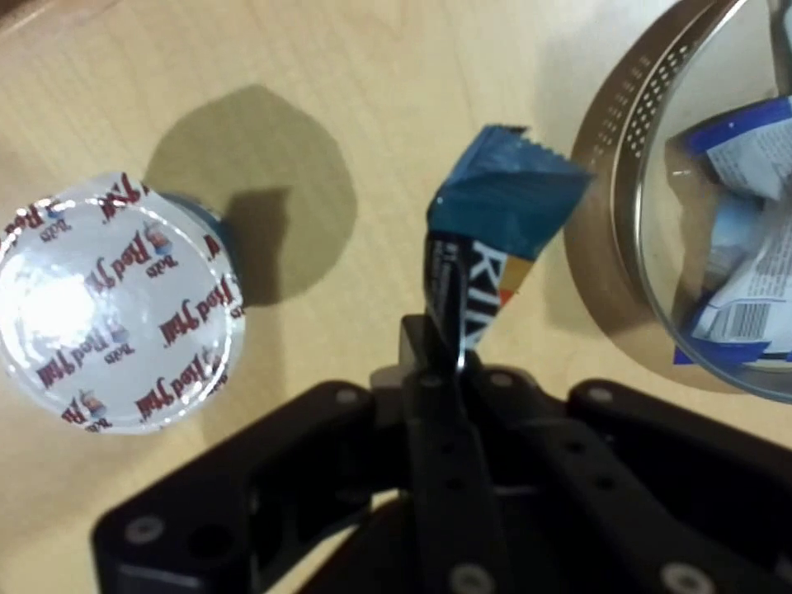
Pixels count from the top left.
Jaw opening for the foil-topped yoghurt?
approx. 9.5 centimeters
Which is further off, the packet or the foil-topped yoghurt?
the foil-topped yoghurt
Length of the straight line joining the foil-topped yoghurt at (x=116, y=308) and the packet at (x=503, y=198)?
approx. 14.5 centimeters
